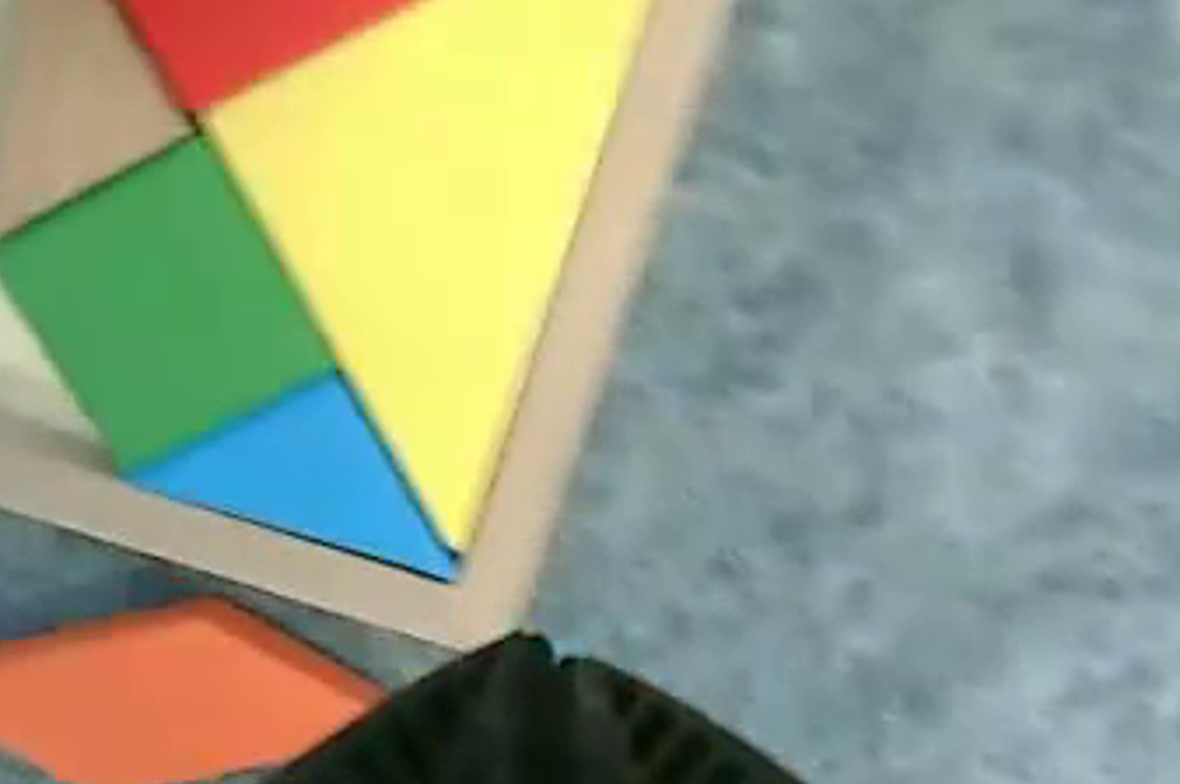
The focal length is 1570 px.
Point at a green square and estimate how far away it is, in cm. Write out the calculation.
Location: (162, 302)
Endpoints: (96, 190), (225, 422)
Size in pixels = √((225 - 96)² + (422 - 190)²) = 265 px
Actual size ≈ 3.5 cm
Distance from the camera = focal length · actual size / size in pixels = 1570 · 3.5 / 265 = 20.7 cm
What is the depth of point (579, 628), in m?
0.233
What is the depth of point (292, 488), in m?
0.218
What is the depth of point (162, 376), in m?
0.213
